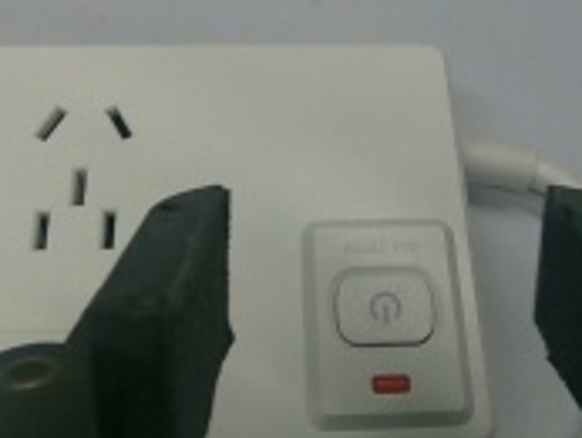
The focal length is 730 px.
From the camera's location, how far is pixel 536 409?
0.157m

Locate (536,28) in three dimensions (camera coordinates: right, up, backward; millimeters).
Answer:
(67, 52, -195)

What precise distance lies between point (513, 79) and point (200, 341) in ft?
0.451

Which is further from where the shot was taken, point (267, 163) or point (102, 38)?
point (102, 38)

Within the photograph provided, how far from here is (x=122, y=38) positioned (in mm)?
191

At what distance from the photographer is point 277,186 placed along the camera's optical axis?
14.8 centimetres

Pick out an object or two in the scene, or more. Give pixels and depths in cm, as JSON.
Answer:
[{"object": "red light", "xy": [388, 385], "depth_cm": 13.1}, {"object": "power button", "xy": [381, 301], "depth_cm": 13.7}, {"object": "strip", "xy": [25, 213], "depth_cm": 14.4}]

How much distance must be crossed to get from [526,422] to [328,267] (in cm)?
5.8

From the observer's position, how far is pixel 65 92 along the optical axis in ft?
0.509

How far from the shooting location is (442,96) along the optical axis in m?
0.157

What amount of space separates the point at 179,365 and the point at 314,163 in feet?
0.271

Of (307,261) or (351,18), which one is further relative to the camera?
(351,18)

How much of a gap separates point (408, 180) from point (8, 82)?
3.41 inches

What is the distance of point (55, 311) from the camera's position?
0.137m

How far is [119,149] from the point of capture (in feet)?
0.493

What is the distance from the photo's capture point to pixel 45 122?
0.500 feet

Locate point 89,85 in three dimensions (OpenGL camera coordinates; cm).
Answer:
(-4.3, 2.8, -15.6)

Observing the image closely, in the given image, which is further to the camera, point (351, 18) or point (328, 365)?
point (351, 18)
